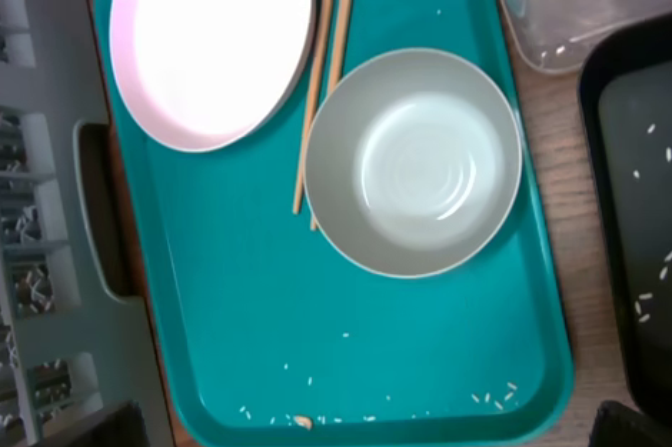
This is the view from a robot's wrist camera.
### Suppose the image were accidentally flipped top-to-bottom. On which side of centre would the pale-pink plate at column 209, row 56 then be, left or right?
Options: right | left
left

### To centre the pale-pink plate at column 209, row 56 in a zoomed-in view, which direction should the image itself be dragged, left or right?
Options: right | left
right

